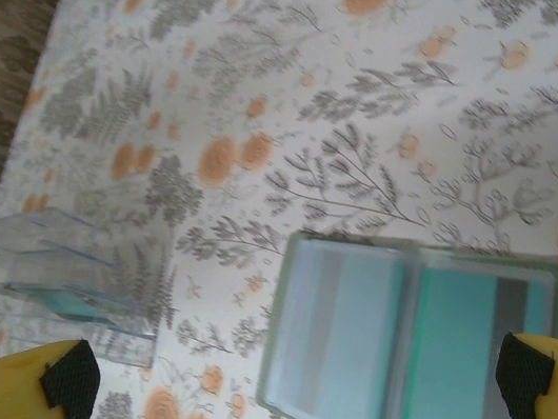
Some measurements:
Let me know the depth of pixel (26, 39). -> Maybe 73.8 centimeters.
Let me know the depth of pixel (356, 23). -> Maybe 27.7 centimeters.
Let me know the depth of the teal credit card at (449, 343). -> Maybe 18.3 centimeters.
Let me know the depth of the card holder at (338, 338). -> Maybe 21.5 centimeters.
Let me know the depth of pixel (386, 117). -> Maybe 24.3 centimeters.
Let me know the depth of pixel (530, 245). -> Maybe 17.9 centimeters.
